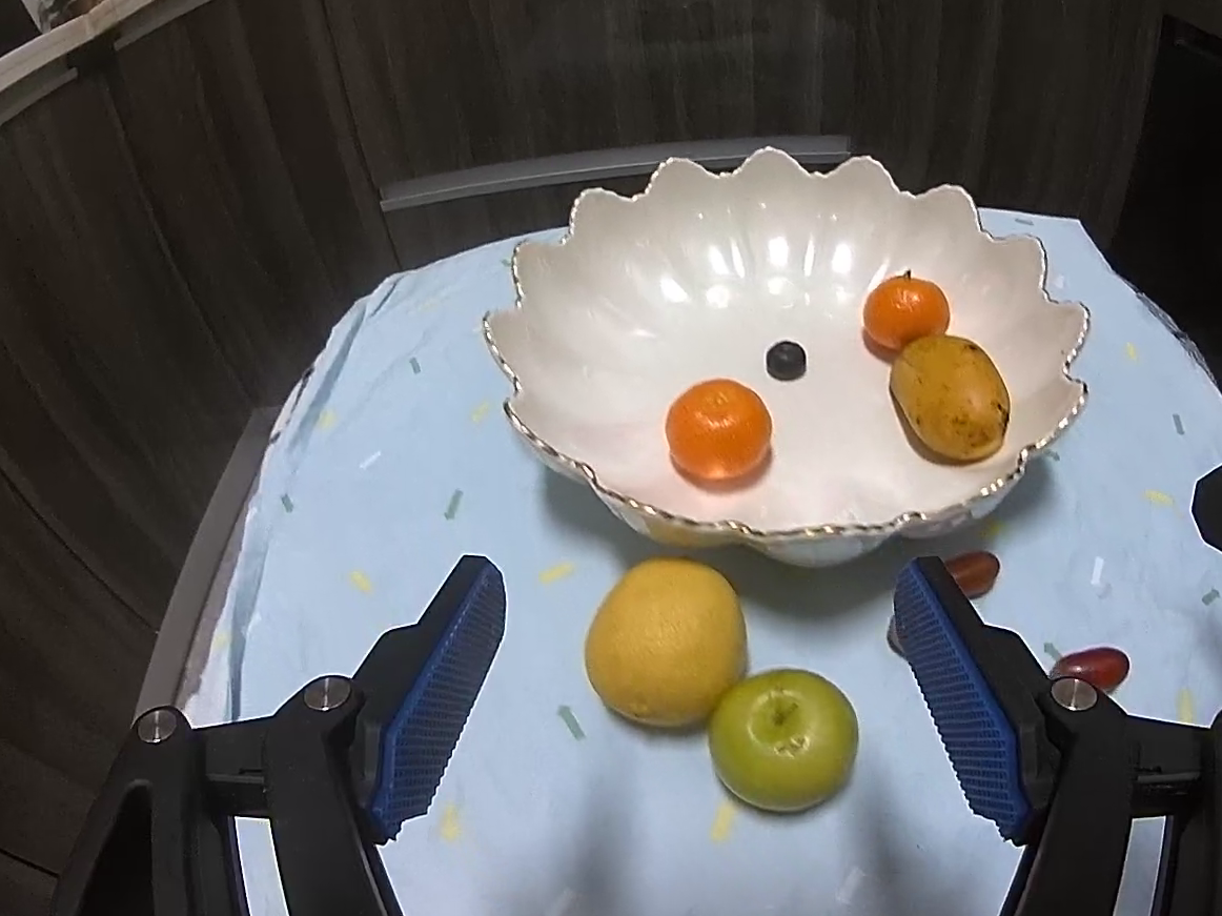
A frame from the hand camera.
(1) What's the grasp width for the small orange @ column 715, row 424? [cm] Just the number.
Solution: 4.5
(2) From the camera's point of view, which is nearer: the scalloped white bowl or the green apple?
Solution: green apple
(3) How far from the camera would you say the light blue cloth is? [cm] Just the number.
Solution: 16.4
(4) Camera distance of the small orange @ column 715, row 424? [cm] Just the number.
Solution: 26.9
